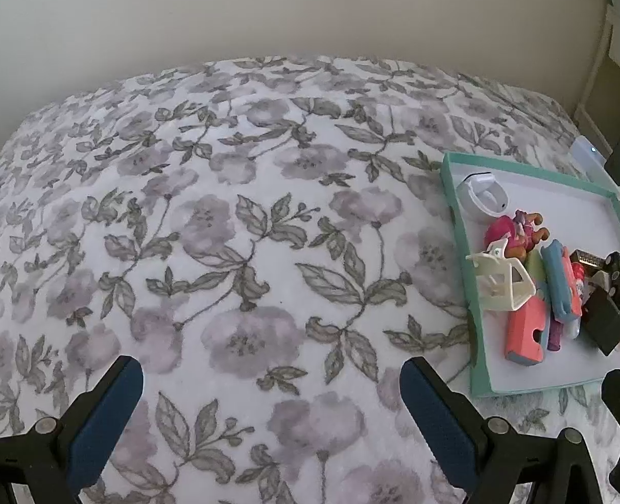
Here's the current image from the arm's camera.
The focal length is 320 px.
> Give the 3D distance separating the floral bedspread at (220, 277) and the point at (186, 415). Give it in m.
Looks like 0.118 m.
> How long would a straight line from the point at (196, 178) to the point at (245, 127) be? Give it in m.
Straight line: 0.094 m.
> What is the true 3D distance from the point at (526, 163) to the point at (129, 311)? Give it in m.
Somewhere around 0.486 m.
> How far off is the point at (129, 311) from whoever took this picture? Give it in m.
Approximately 0.242 m.
> How far into the scene is the floral bedspread at (220, 277), counting from the camera? Give it in m.
The camera is 0.258 m from the floral bedspread at (220, 277).
> Say the depth of the point at (186, 415). Give it in m.
I'd say 0.196 m.
